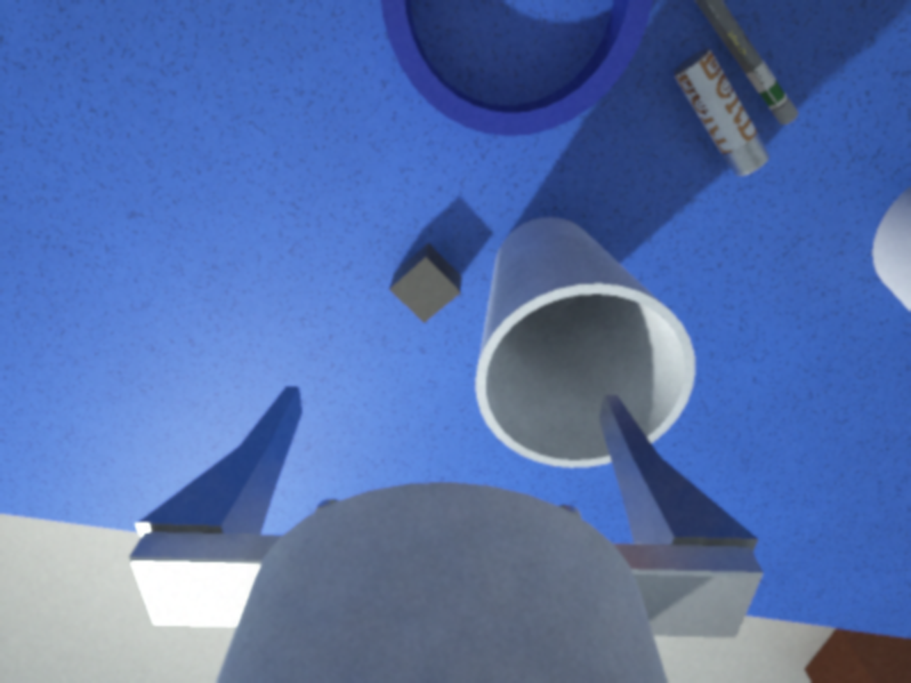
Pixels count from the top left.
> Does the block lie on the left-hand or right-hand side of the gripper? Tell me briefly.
I'm going with left.
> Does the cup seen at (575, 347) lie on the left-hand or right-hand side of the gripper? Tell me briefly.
I'm going with right.
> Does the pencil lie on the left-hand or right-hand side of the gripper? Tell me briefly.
I'm going with right.
